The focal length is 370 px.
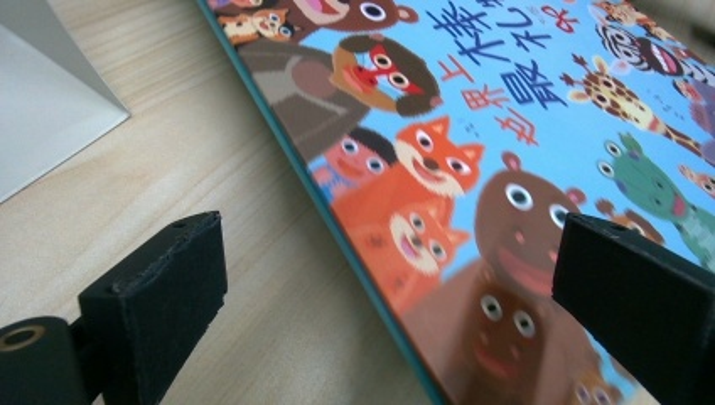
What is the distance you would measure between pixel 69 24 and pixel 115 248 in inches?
4.37

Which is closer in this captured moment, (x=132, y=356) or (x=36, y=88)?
(x=132, y=356)

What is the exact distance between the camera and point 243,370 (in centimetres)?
11.1

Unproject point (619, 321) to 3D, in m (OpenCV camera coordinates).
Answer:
(0.052, 0.024, 0.073)

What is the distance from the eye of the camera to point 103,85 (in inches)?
5.47

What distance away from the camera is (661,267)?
64 mm

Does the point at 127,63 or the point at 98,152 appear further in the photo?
the point at 127,63

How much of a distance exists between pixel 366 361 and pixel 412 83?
0.329 feet

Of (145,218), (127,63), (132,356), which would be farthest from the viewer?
(127,63)

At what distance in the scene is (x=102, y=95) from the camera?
143 mm

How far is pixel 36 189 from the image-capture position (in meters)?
0.12

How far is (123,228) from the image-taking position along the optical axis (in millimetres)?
122

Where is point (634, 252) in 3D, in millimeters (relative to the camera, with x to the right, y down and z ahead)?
(53, 9, 69)

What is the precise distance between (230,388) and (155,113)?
0.11m

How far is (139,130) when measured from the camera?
14.1 cm

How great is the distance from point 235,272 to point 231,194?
0.03 m

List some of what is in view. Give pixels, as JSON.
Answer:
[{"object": "cover", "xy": [508, 127]}]

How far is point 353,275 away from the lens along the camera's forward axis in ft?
0.44
